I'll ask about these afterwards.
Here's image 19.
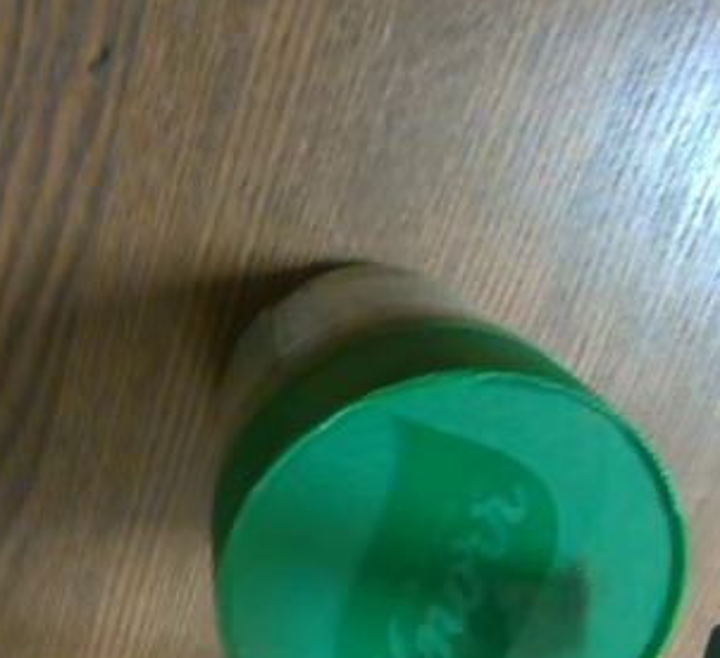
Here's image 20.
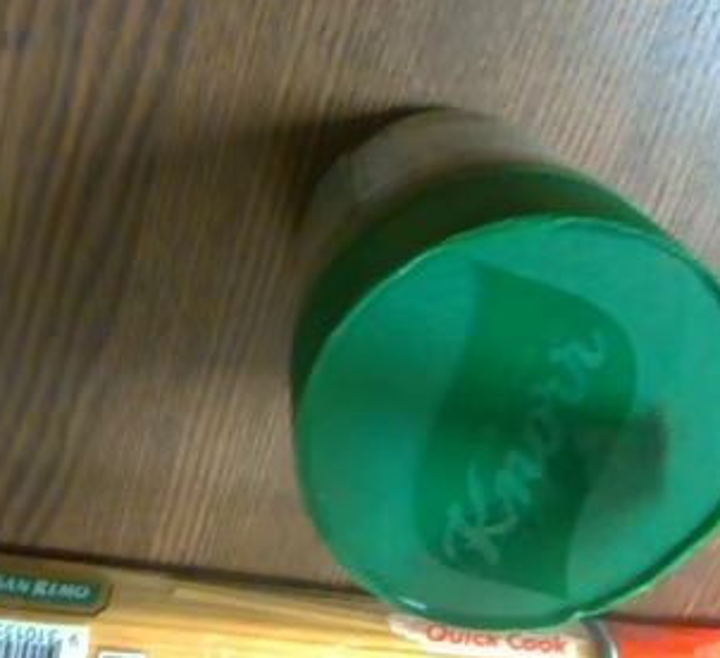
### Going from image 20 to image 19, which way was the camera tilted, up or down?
up

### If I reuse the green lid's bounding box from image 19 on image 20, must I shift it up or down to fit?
up

